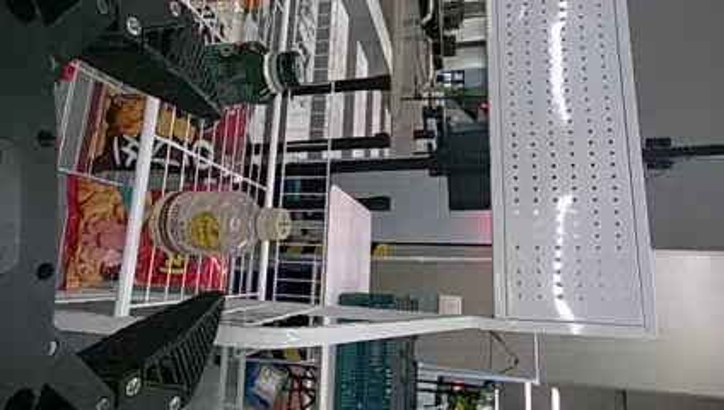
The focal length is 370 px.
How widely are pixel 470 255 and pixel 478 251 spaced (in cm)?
5.1

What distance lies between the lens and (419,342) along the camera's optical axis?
206.3 centimetres

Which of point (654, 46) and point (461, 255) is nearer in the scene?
point (461, 255)

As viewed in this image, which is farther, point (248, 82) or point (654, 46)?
point (654, 46)

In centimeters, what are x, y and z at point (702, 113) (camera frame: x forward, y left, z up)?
(237.5, -216.4, 58.0)

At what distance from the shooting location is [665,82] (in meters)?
2.70

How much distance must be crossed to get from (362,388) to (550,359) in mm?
1171

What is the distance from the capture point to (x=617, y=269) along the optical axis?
0.45 m

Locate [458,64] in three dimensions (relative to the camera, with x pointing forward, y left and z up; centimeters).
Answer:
(836.9, -205.8, 315.5)

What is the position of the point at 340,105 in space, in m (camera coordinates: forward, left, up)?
(3.920, 0.284, 1.039)

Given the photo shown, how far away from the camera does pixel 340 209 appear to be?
4.386 feet

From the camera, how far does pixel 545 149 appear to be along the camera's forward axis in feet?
1.65

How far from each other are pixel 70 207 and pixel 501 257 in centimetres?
59.1

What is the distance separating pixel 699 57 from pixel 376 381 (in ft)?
9.63

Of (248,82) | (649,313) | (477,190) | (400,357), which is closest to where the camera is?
(248,82)

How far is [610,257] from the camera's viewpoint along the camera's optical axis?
45.2 cm

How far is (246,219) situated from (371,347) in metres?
1.04

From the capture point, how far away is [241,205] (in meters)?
0.35

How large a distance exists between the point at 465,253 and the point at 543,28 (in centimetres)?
167.7

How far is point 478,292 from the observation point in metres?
2.03

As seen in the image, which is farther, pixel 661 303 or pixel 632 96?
pixel 661 303

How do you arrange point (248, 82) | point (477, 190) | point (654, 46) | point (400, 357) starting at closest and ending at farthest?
point (248, 82), point (400, 357), point (477, 190), point (654, 46)

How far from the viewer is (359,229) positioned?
1.57 metres
